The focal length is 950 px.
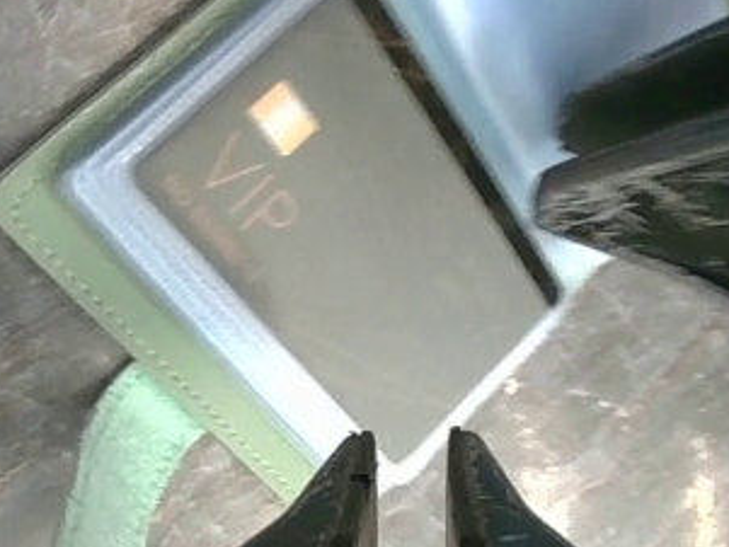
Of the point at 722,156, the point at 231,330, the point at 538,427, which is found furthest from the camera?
the point at 538,427

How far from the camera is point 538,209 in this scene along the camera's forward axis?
0.182 meters

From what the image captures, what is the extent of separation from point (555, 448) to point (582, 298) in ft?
0.134

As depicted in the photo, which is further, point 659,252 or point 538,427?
point 538,427

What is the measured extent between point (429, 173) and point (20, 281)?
0.077 metres

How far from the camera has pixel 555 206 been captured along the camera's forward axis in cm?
17.9

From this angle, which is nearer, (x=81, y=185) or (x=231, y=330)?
(x=81, y=185)

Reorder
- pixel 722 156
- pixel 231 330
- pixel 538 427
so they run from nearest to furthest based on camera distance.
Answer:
pixel 722 156 → pixel 231 330 → pixel 538 427

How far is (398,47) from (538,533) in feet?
0.334

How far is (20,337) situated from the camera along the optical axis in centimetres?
16.8

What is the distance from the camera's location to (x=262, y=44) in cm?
16.3

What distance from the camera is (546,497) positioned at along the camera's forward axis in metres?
0.244

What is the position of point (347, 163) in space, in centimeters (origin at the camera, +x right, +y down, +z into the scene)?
(-0.3, -2.0, 17.6)

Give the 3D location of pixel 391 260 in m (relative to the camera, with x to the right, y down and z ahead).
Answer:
(0.005, -0.002, 0.186)

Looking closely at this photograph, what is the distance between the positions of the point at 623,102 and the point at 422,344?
63mm

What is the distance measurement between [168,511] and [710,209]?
120mm

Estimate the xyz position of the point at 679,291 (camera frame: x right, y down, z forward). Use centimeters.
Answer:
(8.3, 0.5, 24.6)

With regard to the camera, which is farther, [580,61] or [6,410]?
[580,61]

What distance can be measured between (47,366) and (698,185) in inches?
4.69

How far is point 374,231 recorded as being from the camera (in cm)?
18.2

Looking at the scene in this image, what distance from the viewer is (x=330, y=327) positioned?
7.26 inches

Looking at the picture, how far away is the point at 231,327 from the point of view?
0.177 meters

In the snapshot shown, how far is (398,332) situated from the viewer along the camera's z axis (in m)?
0.192
